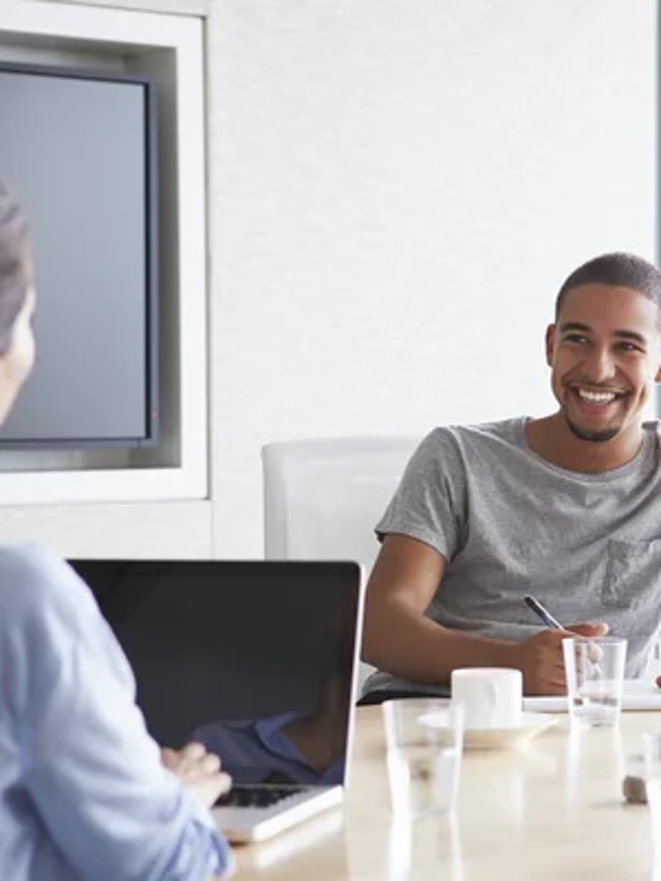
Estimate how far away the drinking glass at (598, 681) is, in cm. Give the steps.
Opposite edges: (594, 636), (594, 725)
Real span: about 10.7 cm
Apparent span = 725 - 636 = 89 px
Focal length: about 1980 px
Depth = focal length * real span / apparent span = 1980 * 10.7 / 89 = 238.0 cm
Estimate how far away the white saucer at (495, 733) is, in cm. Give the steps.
Opposite edges: (416, 720), (557, 721)
Real span: about 16.2 cm
Apparent span = sqrt((557 - 416)^2 + (721 - 720)^2) = 141 px
Depth = focal length * real span / apparent span = 1980 * 16.2 / 141 = 227.5 cm
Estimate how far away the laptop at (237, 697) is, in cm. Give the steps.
Opposite edges: (72, 565), (361, 567)
Real span: about 29.3 cm
Apparent span = sqrt((361 - 72)^2 + (567 - 565)^2) = 289 px
Depth = focal length * real span / apparent span = 1980 * 29.3 / 289 = 200.7 cm
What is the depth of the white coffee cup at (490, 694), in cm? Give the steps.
Opposite edges: (451, 698), (522, 698)
Real span: about 8.3 cm
Apparent span = 522 - 451 = 71 px
Depth = focal length * real span / apparent span = 1980 * 8.3 / 71 = 231.5 cm
